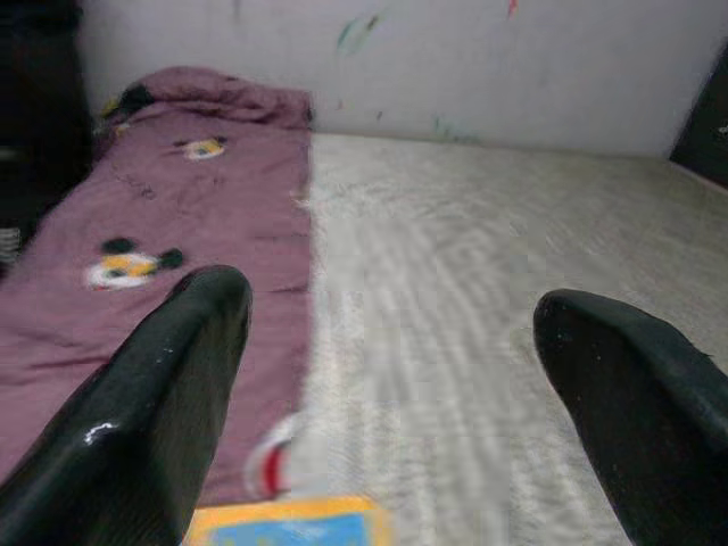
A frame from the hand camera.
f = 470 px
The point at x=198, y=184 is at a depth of 0.882 meters.
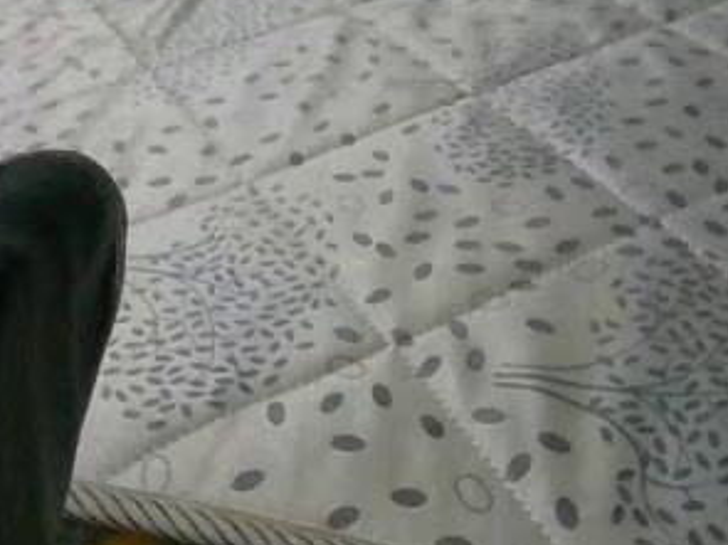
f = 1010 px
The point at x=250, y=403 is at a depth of 0.281 meters.
